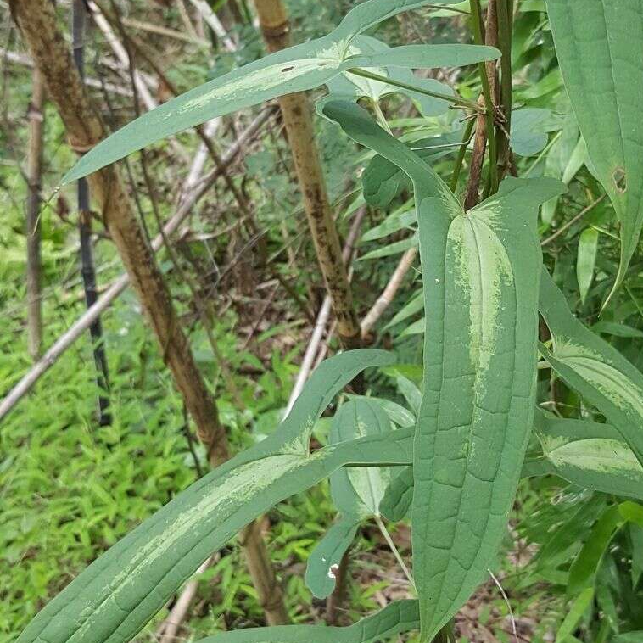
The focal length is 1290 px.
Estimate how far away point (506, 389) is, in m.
0.365
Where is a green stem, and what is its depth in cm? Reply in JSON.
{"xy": [478, 36], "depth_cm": 47.4}
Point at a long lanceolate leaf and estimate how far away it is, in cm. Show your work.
Position in the image: (466, 368)
Opposite edges: (414, 154), (430, 640)
Span in the image = √((430 − 414)² + (640 − 154)²) = 486 px
Physical span ≈ 13.8 cm
Depth = focal length × physical span / span in the image = 1290 × 13.8 / 486 = 36.6 cm
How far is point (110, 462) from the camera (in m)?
1.284
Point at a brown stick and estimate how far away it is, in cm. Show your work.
Position in the image: (36, 215)
Opposite edges: (36, 69), (36, 361)
Span in the image = 361 − 69 = 292 px
Physical span ≈ 29.3 cm
Depth = focal length × physical span / span in the image = 1290 × 29.3 / 292 = 129.4 cm
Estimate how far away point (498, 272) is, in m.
0.392
